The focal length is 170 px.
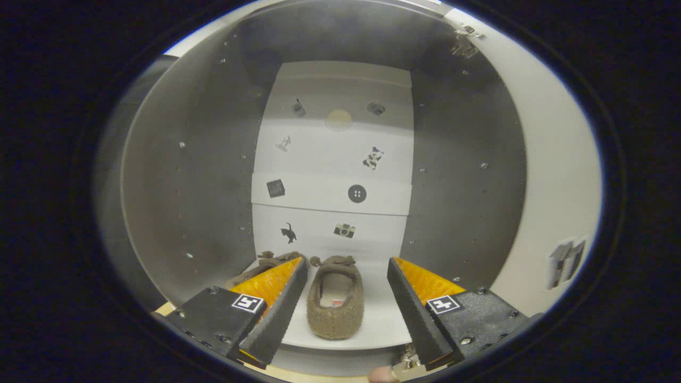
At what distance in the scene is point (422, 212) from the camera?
0.287m

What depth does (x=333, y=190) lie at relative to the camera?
0.343 meters

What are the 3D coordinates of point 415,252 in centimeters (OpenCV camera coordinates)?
(13.3, 13.0, 28.9)

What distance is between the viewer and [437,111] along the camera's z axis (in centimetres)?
23.2

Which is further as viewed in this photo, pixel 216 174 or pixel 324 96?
pixel 324 96

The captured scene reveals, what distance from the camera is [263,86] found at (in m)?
0.273

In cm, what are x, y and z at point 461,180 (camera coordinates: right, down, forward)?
(15.0, -2.0, 18.5)

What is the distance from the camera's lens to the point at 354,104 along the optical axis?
330mm

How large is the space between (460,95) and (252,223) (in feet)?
1.554

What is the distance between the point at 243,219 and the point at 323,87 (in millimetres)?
380

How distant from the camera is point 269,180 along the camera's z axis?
336 millimetres

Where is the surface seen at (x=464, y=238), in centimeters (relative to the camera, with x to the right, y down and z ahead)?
(14.5, 6.3, 16.4)

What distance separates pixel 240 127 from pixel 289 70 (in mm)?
243

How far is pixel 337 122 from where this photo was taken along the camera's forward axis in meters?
0.333

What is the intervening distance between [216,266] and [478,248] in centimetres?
37.0

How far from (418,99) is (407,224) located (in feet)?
1.048

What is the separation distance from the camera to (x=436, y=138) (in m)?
0.247

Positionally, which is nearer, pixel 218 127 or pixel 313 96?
pixel 218 127

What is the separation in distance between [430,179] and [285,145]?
0.292 metres

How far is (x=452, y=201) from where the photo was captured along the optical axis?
0.203 meters

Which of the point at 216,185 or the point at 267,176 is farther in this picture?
the point at 267,176
